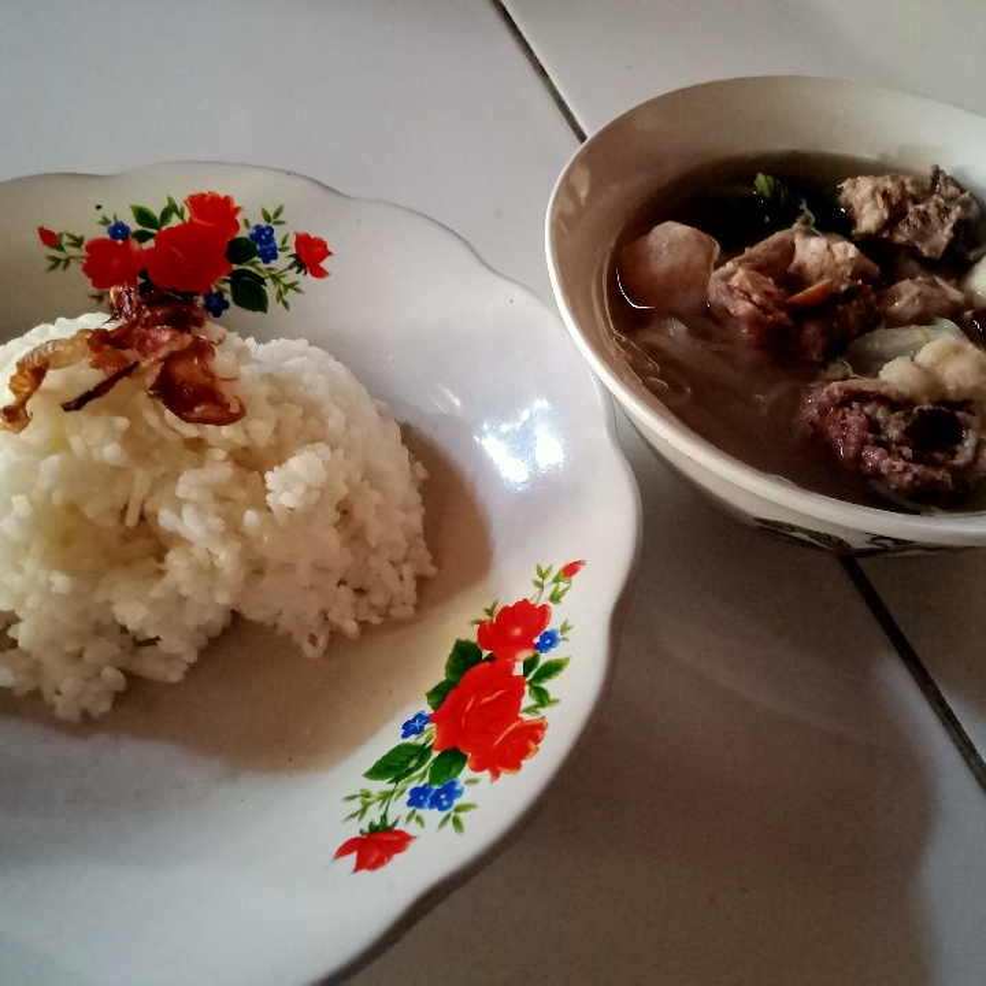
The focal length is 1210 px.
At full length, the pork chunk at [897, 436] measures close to 5.0 centimeters.
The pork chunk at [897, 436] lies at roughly 31.9 centimeters from the camera.
